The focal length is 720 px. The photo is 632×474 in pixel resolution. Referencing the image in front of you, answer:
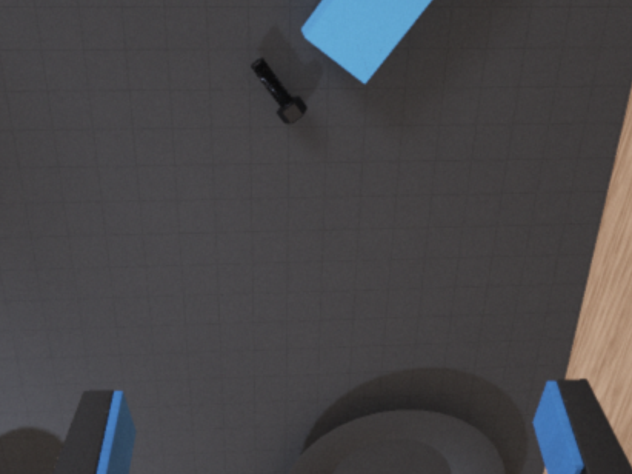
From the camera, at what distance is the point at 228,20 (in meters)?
0.347

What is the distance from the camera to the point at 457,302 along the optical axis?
17.05 inches

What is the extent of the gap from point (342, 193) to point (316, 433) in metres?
0.169

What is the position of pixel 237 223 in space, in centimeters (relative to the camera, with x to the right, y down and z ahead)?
(-4.3, -0.7, 39.5)

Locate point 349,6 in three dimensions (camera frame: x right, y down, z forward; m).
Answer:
(0.015, -0.104, 0.329)

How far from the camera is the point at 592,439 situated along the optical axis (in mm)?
113

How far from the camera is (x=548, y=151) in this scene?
1.298 feet

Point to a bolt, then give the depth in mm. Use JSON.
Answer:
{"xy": [279, 93], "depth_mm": 355}

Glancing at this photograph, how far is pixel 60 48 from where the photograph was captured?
344mm

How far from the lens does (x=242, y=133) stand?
372mm

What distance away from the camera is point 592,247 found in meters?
0.426

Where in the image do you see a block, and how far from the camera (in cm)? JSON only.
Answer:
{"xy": [369, 16], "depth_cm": 33.2}

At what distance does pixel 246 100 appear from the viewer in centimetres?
36.5
